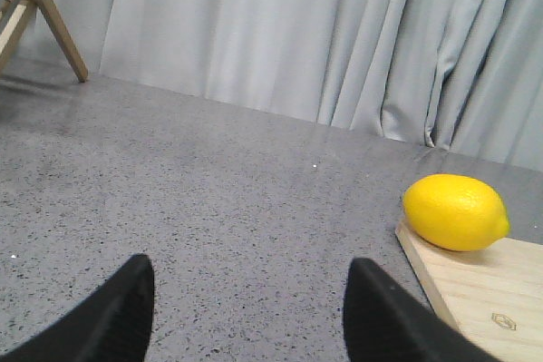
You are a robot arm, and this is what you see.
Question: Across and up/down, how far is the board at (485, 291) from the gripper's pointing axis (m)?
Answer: The sideways and vertical offset from the gripper's axis to the board at (485, 291) is 0.189 metres to the right and 0.154 metres down.

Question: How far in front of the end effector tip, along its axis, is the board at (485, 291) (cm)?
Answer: Around 20.2 centimetres to go.

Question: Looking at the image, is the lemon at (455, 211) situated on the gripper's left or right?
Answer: That's right.

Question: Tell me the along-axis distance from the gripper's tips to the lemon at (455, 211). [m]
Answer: Approx. 0.241 metres.

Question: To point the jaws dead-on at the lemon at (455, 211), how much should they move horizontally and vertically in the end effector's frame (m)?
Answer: The gripper should go 0.175 metres to the right and 0.103 metres down.

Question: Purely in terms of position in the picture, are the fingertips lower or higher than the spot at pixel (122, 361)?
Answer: The fingertips are higher in the picture.

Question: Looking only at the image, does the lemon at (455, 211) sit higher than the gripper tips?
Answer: Yes.

